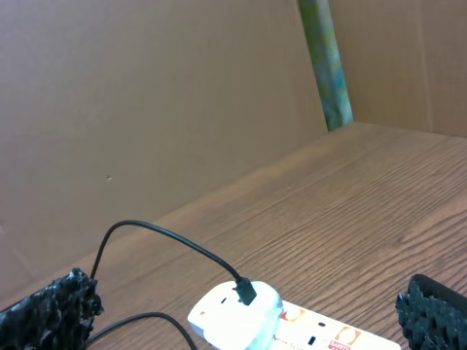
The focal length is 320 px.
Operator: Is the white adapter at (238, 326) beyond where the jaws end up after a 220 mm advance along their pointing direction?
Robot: no
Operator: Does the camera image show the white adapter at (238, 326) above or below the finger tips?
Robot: below
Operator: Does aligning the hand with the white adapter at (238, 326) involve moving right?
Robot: no
